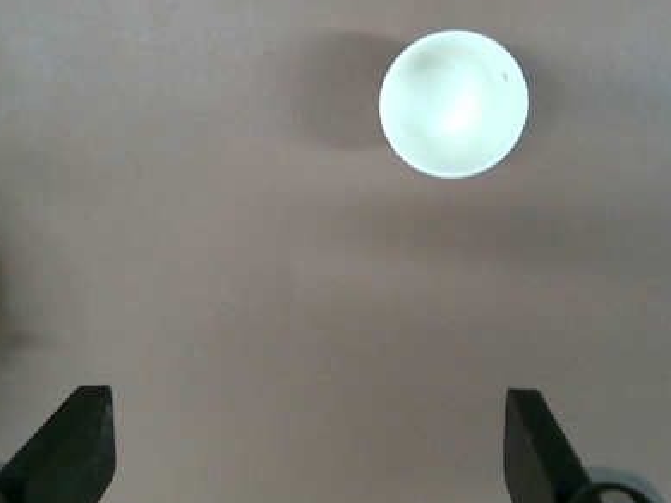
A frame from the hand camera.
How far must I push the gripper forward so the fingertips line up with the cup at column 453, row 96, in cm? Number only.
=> 21.9
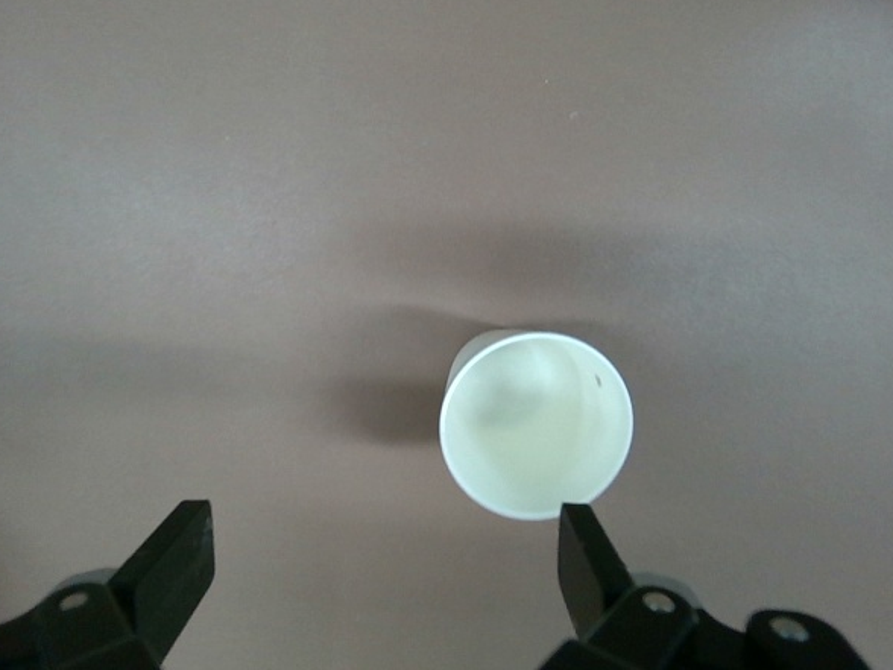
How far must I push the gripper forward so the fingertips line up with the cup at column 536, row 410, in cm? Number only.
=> 14.3
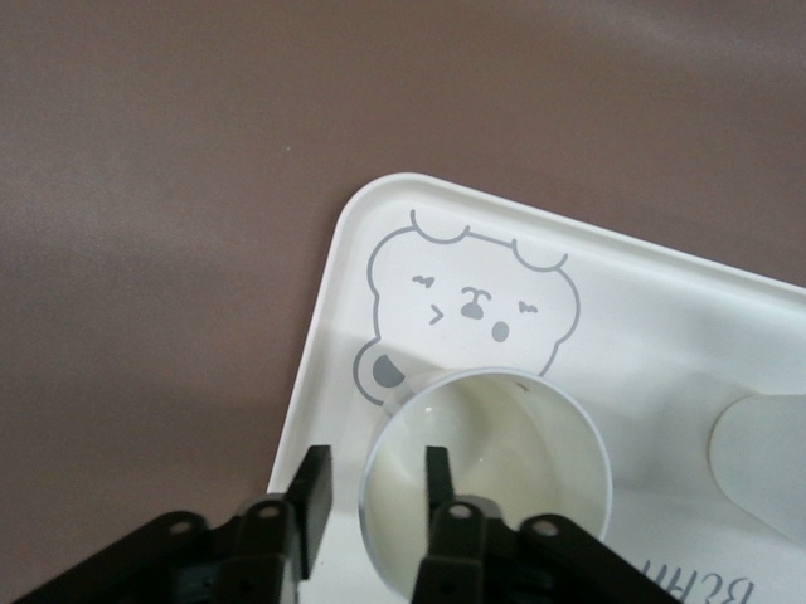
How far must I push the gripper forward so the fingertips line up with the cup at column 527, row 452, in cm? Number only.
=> 2.7
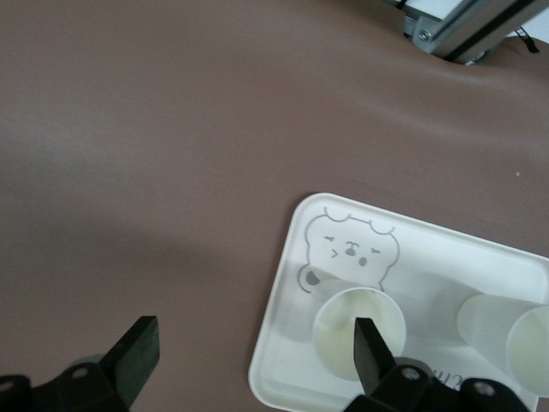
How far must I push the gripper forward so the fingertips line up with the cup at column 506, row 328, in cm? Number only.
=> 11.5
